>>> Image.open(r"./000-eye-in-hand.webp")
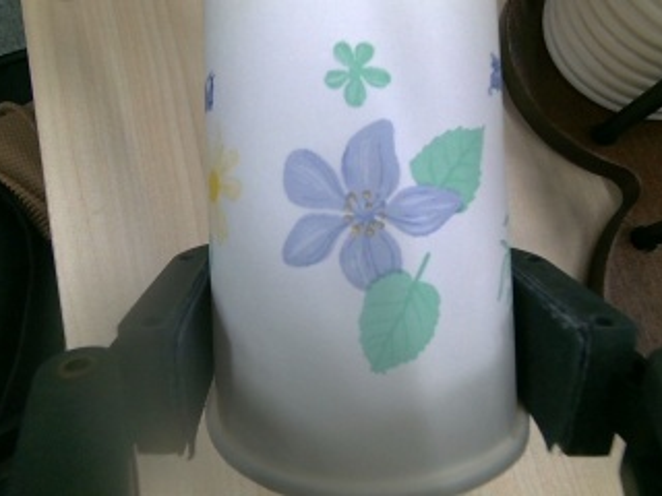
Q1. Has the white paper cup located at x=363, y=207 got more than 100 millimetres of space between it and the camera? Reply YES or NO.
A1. NO

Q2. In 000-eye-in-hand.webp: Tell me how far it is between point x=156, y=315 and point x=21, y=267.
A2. 214 millimetres

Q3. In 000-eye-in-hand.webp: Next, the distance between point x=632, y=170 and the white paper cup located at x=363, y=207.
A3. 139 millimetres

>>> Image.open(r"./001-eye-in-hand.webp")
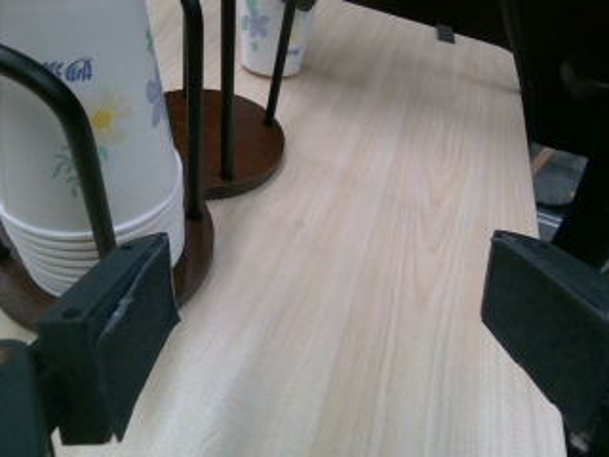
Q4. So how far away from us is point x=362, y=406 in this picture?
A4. 180 millimetres

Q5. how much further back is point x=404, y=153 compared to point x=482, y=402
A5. 124 millimetres

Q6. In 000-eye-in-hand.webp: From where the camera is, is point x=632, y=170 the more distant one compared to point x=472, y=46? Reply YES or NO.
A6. YES

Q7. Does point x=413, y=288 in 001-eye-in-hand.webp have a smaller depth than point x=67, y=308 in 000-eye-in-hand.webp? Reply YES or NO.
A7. NO

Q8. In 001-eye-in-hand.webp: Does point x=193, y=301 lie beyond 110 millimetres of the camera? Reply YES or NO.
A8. YES

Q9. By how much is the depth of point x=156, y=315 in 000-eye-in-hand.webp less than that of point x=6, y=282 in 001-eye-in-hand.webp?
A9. 111 millimetres

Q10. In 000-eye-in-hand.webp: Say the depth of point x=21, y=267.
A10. 228 millimetres

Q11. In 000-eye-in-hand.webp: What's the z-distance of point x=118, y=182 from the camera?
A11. 170 millimetres

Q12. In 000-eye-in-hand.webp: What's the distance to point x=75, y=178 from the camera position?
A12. 171 millimetres

